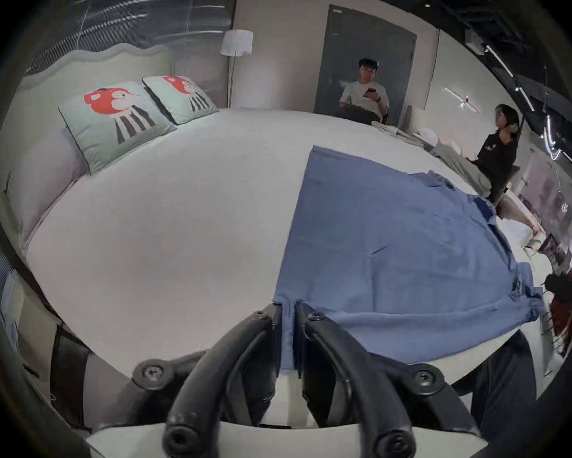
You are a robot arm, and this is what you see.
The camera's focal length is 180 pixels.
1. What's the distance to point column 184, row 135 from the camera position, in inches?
Approx. 20.5 inches.
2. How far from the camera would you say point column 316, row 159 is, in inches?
Approx. 14.7 inches.
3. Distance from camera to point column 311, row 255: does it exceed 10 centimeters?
Yes.
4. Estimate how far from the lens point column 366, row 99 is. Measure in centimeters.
Approx. 139.6 centimeters.
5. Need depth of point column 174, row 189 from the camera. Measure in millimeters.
Approx. 256 millimeters.
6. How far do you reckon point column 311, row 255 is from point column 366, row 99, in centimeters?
Approx. 198.4 centimeters.
